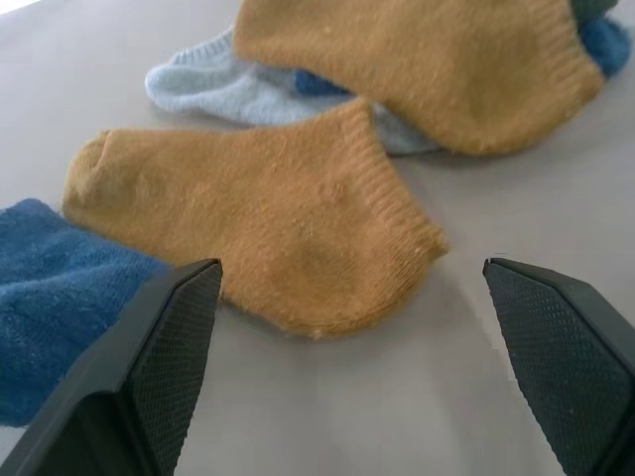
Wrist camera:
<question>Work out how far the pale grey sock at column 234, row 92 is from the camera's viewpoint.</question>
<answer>about 18.9 centimetres</answer>
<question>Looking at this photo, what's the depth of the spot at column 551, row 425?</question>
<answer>about 7.4 centimetres</answer>
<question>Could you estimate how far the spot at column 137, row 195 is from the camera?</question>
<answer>about 16.2 centimetres</answer>
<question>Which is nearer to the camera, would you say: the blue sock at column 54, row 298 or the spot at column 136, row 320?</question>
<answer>the spot at column 136, row 320</answer>
